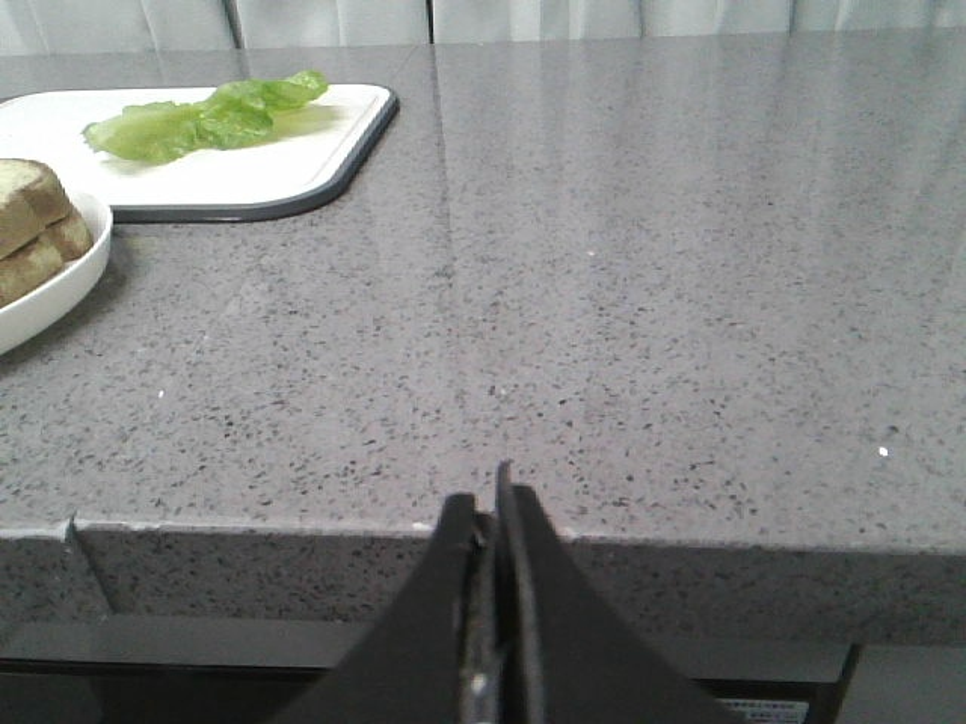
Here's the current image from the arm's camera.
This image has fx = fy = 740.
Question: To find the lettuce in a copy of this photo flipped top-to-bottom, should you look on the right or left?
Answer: left

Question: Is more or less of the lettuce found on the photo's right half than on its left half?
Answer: less

